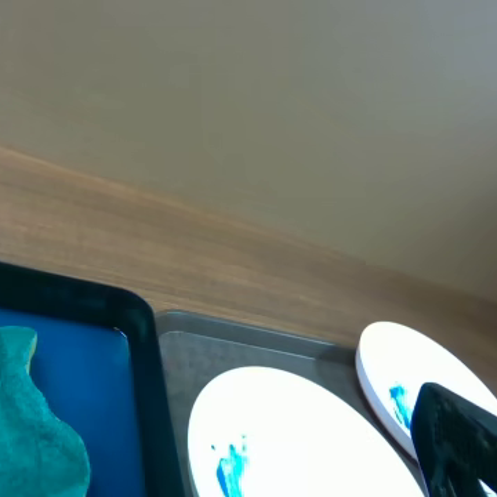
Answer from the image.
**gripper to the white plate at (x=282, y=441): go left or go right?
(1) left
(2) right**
2

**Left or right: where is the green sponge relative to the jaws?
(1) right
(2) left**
2

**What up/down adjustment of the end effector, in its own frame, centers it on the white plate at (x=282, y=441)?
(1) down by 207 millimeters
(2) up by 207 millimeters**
1

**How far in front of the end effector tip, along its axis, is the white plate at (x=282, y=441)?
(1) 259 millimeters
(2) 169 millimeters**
2

